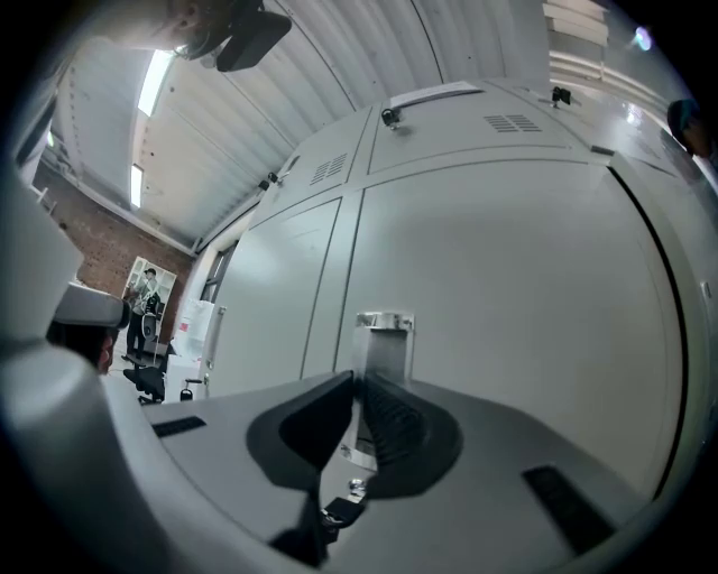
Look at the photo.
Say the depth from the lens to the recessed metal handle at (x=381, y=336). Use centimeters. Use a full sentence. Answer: From the lens, the recessed metal handle at (x=381, y=336) is about 11.7cm away.
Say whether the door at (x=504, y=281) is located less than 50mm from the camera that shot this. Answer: no
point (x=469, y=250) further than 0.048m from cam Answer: yes
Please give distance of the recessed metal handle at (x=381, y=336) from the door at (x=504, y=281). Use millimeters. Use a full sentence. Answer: The vector from the recessed metal handle at (x=381, y=336) to the door at (x=504, y=281) has a length of 87mm.
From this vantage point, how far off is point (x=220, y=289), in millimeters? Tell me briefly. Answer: Measured from the camera, point (x=220, y=289) is 288mm away.
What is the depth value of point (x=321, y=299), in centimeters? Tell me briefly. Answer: Point (x=321, y=299) has a depth from the camera of 14.5cm.
